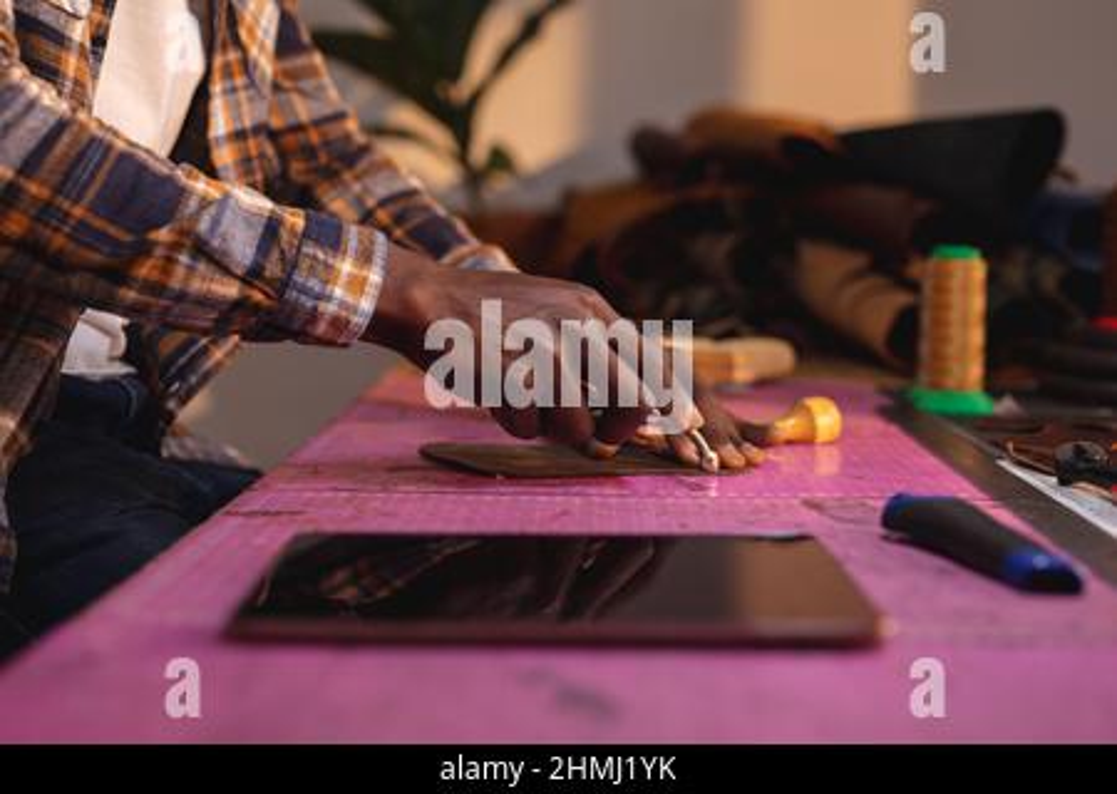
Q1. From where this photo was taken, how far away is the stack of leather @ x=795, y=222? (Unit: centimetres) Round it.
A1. 185

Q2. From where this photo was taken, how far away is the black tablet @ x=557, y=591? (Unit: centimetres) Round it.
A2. 88

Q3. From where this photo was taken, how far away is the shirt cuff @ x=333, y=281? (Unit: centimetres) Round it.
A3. 106

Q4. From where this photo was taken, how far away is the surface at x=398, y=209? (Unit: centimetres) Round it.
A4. 147

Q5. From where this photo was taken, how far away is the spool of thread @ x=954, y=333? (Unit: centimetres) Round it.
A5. 145

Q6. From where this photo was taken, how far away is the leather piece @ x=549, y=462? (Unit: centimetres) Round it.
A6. 115

